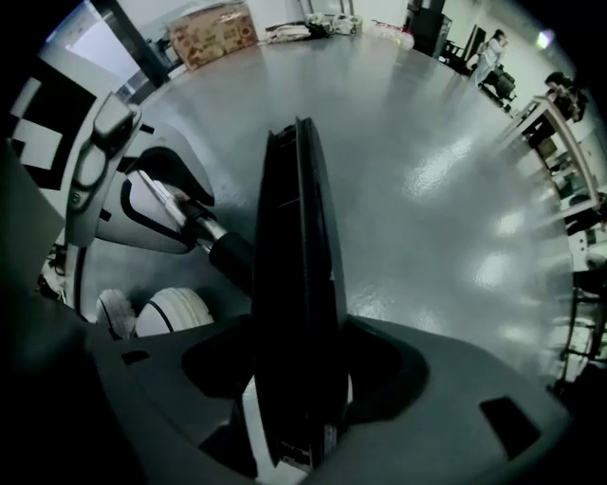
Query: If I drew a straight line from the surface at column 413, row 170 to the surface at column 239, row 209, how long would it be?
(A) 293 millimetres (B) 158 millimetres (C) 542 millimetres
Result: A
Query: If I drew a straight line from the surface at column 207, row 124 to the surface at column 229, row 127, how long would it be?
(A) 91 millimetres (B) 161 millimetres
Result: A
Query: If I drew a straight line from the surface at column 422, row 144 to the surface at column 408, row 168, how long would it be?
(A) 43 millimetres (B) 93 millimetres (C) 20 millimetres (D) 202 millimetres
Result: B
